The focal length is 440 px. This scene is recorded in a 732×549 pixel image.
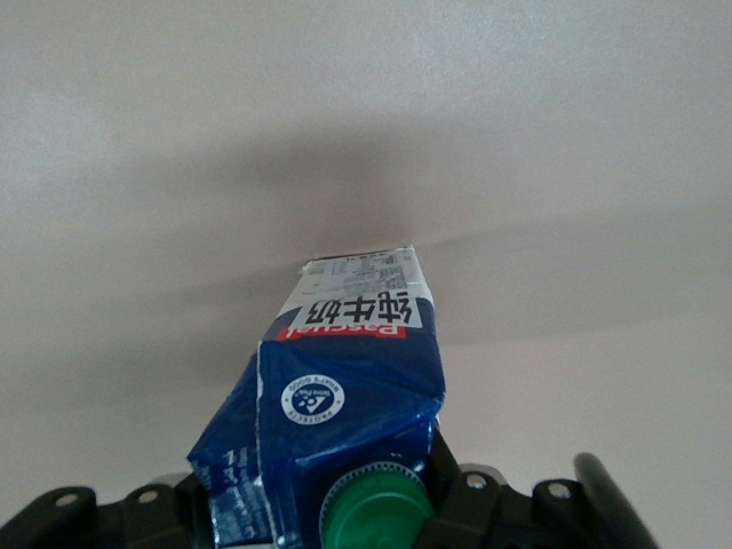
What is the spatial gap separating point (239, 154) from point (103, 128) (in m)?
0.09

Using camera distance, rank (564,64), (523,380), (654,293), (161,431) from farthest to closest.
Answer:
(161,431), (523,380), (654,293), (564,64)

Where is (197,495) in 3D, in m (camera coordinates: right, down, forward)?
(-0.043, 0.055, 0.109)

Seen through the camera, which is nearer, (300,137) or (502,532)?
(502,532)

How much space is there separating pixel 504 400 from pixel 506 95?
216 millimetres

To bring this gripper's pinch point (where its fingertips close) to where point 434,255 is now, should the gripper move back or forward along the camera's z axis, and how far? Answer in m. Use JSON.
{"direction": "forward", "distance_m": 0.131}

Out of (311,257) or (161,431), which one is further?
(161,431)

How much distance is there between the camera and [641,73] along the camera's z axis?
0.813 ft

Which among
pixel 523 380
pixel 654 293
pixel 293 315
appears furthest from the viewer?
pixel 523 380

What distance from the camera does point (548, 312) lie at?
12.03 inches

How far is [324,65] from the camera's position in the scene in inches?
10.03

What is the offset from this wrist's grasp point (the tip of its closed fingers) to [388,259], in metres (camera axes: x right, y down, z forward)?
(0.022, -0.070, 0.103)

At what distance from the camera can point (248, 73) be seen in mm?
258

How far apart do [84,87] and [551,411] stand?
387mm

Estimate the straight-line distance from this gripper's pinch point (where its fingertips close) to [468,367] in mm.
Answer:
182

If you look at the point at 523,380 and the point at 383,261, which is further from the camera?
the point at 523,380

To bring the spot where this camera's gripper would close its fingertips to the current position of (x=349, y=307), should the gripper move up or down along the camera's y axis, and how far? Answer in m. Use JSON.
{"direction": "up", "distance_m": 0.047}

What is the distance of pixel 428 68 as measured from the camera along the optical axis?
25.3cm

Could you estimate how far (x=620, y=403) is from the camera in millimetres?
330

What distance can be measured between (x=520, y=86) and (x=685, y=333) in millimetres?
207

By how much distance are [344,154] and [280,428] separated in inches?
7.64

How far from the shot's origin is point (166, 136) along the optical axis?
27.4 centimetres

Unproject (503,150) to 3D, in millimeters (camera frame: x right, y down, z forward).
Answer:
(82, -76, 267)

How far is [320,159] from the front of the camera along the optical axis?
27.5 centimetres

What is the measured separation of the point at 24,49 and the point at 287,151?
0.538ft

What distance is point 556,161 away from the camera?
10.56 inches

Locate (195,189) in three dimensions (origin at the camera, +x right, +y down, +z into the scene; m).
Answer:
(-0.113, -0.056, 0.286)
